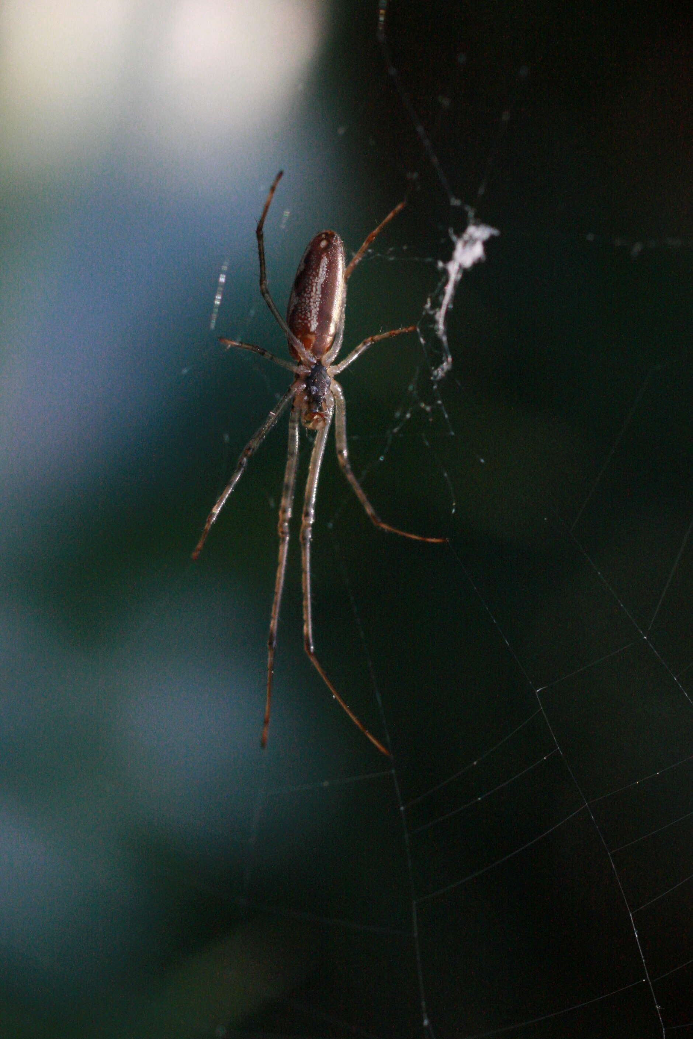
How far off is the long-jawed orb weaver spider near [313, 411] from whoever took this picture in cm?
5.4 centimeters
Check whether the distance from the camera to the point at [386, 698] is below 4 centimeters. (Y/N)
N
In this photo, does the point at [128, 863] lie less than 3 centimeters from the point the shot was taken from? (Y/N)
N
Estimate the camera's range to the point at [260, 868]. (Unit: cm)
6.8 centimeters
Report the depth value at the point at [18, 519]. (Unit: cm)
7.2 centimeters
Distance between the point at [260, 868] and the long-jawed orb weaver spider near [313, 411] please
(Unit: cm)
3.7 centimeters
